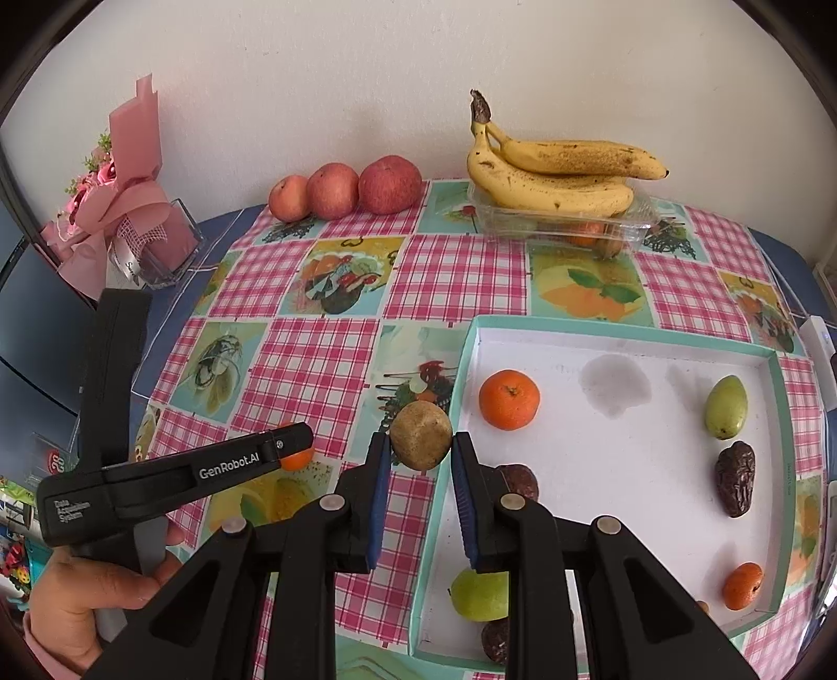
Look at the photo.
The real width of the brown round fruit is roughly 1.0 in.
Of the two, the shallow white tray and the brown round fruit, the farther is the shallow white tray.
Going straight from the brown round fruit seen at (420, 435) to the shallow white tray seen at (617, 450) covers 6.1 in.
